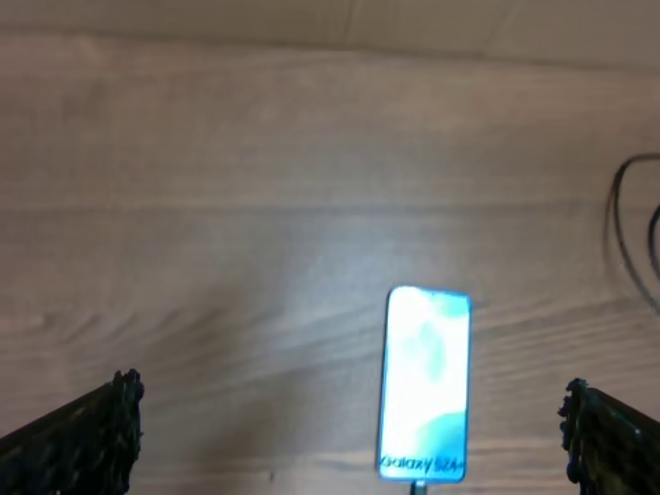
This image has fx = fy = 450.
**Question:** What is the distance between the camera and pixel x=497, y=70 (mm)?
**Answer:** 465 mm

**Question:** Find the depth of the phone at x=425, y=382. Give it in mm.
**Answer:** 381 mm

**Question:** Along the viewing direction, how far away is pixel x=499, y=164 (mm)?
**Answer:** 442 mm

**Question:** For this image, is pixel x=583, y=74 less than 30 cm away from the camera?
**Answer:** No

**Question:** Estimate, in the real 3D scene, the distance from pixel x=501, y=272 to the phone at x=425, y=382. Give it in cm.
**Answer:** 12.8 cm

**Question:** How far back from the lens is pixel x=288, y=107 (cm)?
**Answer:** 43.0 cm

